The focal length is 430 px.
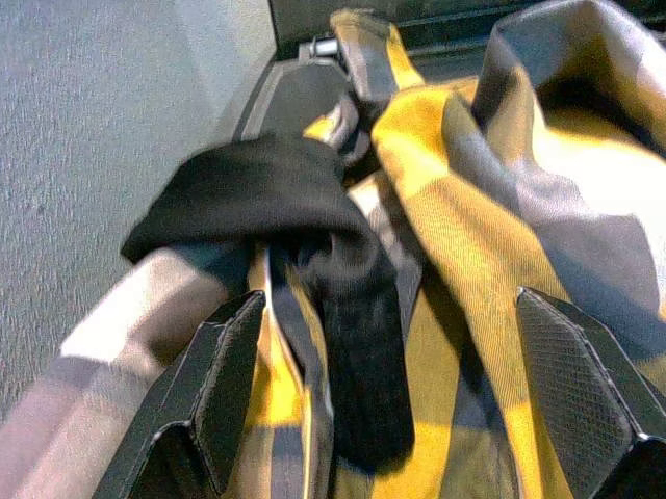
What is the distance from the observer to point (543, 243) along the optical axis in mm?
112

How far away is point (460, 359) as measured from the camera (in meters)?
0.122

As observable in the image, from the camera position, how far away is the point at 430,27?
1.309ft

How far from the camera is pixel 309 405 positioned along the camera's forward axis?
106 mm

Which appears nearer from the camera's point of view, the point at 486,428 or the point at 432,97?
the point at 486,428

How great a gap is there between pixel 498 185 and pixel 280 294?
0.238ft

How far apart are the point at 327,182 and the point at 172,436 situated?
8.5 centimetres

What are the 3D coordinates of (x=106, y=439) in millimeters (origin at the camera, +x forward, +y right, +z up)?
(89, -49, -41)

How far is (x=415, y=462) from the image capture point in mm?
117

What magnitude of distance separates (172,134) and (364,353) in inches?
18.38

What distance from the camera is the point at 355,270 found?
4.37 inches

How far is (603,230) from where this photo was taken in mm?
112

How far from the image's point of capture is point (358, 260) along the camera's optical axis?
11.1 centimetres

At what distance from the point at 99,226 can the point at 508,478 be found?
371 mm

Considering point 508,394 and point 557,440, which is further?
point 508,394

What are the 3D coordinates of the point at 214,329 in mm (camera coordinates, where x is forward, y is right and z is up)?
(86, -25, -17)

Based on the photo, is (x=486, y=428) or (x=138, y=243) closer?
(x=486, y=428)
